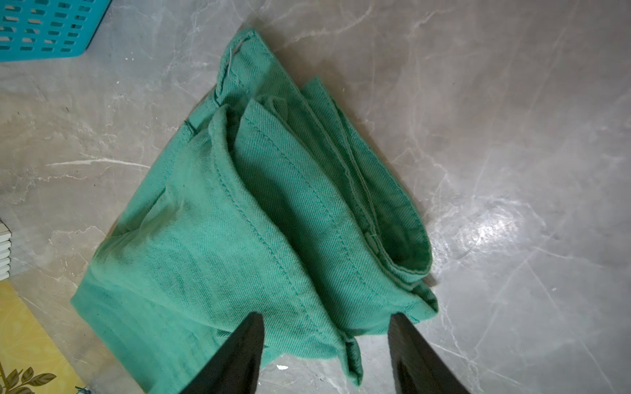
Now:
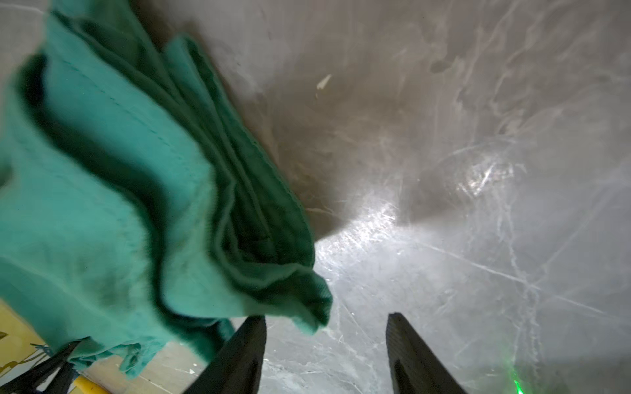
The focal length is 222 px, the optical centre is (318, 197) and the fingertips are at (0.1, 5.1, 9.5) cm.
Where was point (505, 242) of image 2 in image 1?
[448, 331]
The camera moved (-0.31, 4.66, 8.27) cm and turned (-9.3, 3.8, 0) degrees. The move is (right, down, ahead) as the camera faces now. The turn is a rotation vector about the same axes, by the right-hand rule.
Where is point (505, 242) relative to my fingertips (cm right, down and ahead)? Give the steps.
In image 1: (448, 331)
Lens distortion: small
With the camera's turn undone = (448, 331) rotated by (9.3, -3.8, 0) degrees = (420, 282)
Disparity in x = 420 − 505 = -85 px
Pixels from centre = 420 − 318 = 102 px
Depth = (focal length × move right − pixels from centre × move ahead) ÷ disparity = (222 × (-0.31) − 102 × 8.27) ÷ (-85) = (-68.82 − 843.54) ÷ (-85) = -912.36 ÷ (-85) = 10.7 cm
Right of the camera ≈ 9.0 cm
Down from the camera ≈ 2.0 cm
From the fingertips = (right, down, depth) − fingertips = (9.0, 2.0, 10.7) − (0.1, 5.1, 9.5) = (8.9, -3.1, 1.2) cm
Between the fingers? no
